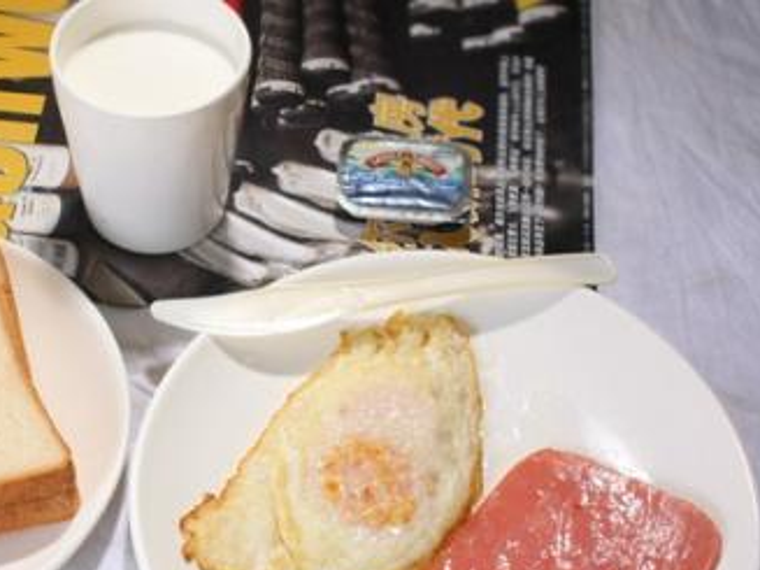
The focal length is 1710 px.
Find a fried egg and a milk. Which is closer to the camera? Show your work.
Fried egg: at (352, 473), depth ≈ 52.4 cm
Milk: at (147, 70), depth ≈ 58.7 cm
Comparison: 52.4 < 58.7
Closer to the camera: fried egg
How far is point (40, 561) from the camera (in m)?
0.522
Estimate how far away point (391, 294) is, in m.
0.565
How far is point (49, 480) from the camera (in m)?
0.525
